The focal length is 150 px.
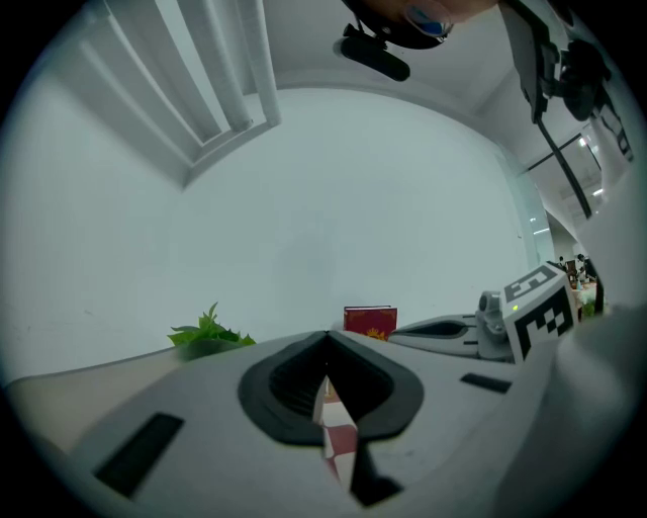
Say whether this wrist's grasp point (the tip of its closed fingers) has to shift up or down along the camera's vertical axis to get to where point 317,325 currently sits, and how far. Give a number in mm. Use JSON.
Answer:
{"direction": "down", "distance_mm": 207}

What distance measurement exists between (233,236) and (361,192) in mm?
595

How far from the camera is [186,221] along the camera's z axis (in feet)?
1.958

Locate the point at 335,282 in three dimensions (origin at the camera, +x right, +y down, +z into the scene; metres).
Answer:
(0.036, 0.099, 0.579)

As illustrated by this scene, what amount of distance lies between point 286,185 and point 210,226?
15.66 inches

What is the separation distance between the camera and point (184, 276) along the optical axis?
1.817ft

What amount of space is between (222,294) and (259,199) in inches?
17.27

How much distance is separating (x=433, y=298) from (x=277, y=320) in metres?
0.661

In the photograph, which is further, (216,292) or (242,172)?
(242,172)

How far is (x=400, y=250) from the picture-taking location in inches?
23.94

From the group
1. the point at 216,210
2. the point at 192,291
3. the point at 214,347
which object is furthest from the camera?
the point at 216,210

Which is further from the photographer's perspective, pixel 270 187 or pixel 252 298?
pixel 270 187

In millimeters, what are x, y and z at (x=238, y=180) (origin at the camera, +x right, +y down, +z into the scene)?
(-428, -373, 638)

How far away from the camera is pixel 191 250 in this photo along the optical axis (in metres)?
0.575

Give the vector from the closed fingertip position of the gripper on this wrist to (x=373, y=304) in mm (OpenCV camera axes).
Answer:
(179, 132, 459)

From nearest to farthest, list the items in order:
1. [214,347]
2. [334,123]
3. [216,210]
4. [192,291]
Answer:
[214,347], [192,291], [216,210], [334,123]

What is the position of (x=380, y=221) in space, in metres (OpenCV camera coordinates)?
(0.235, -0.155, 0.626)

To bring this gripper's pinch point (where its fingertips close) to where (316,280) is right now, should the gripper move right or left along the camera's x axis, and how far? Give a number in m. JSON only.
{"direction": "left", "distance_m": 0.042}

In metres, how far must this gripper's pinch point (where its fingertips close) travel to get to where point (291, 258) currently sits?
0.501

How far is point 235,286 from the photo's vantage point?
561 millimetres

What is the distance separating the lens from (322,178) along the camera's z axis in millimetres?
651

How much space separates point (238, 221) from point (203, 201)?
0.253 metres

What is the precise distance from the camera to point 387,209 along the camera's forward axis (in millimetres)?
636

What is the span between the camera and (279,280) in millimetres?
573

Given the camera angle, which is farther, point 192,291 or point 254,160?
point 254,160

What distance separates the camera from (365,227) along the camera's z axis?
61.9cm

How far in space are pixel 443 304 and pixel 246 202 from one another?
100.2 cm
